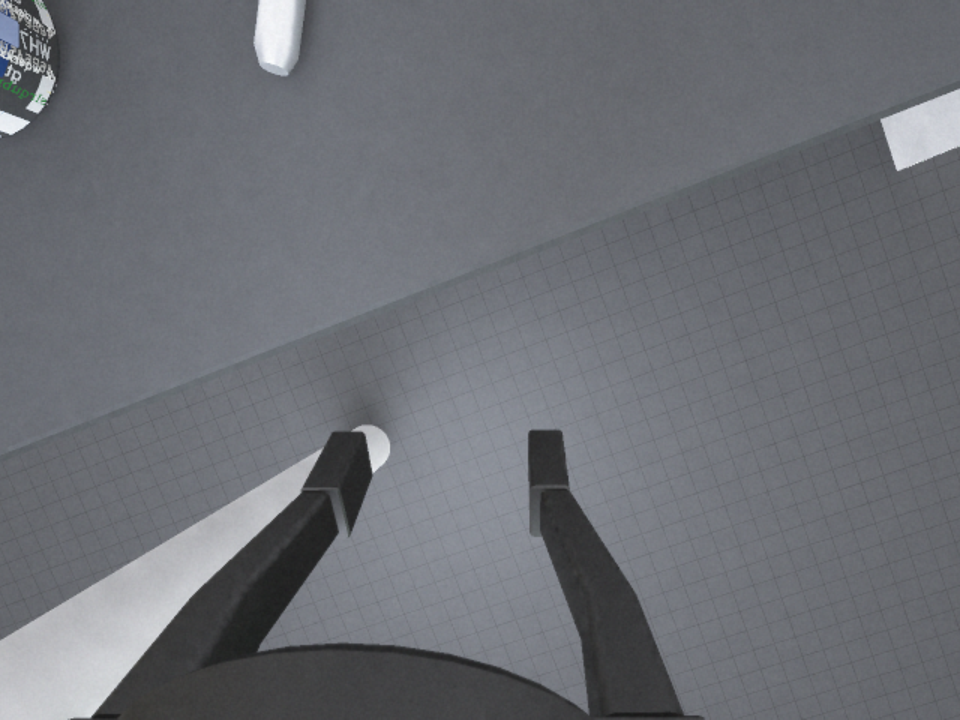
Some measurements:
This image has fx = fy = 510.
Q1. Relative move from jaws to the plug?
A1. Left by 7.2 centimeters, up by 11.7 centimeters and forward by 11.1 centimeters

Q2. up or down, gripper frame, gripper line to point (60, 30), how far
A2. Up by 12.0 centimeters

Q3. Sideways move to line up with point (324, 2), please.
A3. Left by 5.9 centimeters

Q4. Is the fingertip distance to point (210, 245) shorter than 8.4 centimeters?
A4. No

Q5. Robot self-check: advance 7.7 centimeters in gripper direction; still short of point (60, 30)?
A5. Yes

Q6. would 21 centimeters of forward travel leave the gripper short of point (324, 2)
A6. No

